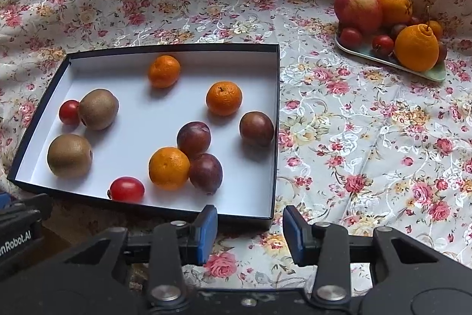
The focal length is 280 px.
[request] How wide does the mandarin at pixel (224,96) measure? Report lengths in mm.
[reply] 40 millimeters
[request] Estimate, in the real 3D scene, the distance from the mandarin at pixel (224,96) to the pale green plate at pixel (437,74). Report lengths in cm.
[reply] 31.8 centimeters
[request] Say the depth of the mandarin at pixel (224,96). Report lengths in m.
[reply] 0.304 meters
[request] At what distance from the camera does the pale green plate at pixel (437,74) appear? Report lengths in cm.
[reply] 35.1 centimeters
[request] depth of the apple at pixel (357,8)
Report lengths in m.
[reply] 0.348 meters
